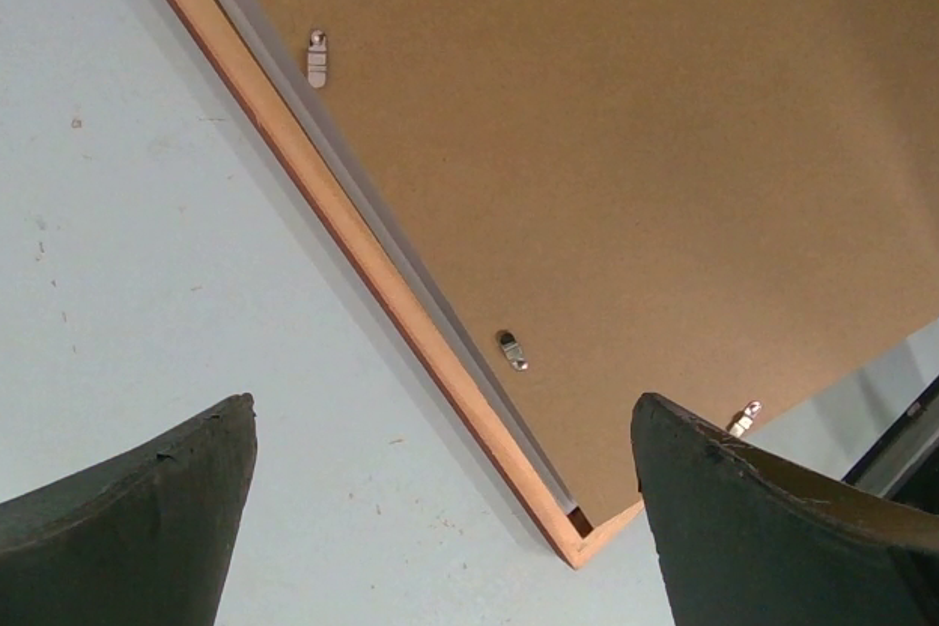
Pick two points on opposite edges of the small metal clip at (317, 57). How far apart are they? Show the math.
True size ≈ 2.6 cm
Opposite edges: (317, 29), (317, 88)
Size in pixels = 88 - 29 = 59 px
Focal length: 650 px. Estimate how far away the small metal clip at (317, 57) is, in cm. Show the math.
Depth = focal length × true size / size in pixels = 650 × 2.6 / 59 = 28.6 cm
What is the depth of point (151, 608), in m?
0.097
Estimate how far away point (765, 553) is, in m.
0.086
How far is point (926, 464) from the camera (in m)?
0.485
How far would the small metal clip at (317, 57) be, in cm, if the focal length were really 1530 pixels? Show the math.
Depth = focal length × true size / size in pixels = 1530 × 2.6 / 59 = 67.4 cm
